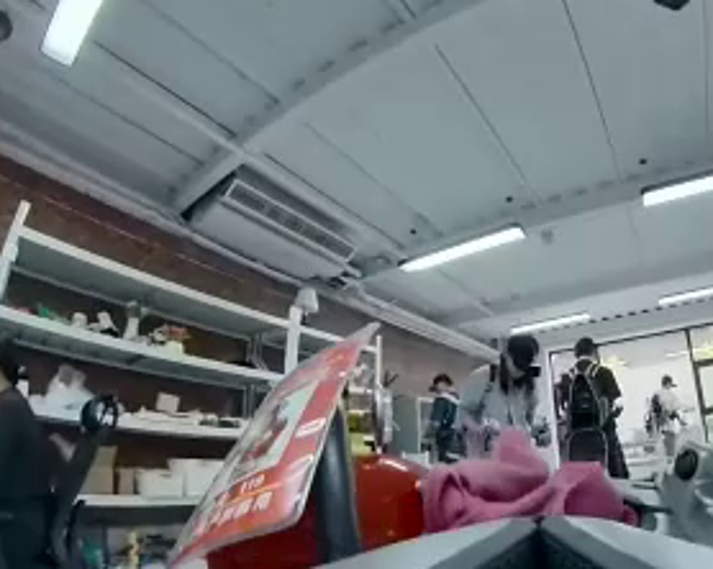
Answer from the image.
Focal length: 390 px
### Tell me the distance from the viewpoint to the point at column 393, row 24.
Close to 2.00 m.

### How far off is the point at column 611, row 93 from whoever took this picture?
2.01 m, roughly.

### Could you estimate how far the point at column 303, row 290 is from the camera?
That's 3.58 m.

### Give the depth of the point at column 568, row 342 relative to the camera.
The point at column 568, row 342 sits about 4.96 m away.

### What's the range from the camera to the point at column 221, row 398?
Its depth is about 3.34 m.

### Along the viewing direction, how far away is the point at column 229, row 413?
The depth is 3.33 m.

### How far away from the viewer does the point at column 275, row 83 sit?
2.49 m or so.

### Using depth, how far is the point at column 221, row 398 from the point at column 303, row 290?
Roughly 1.12 m in a straight line.

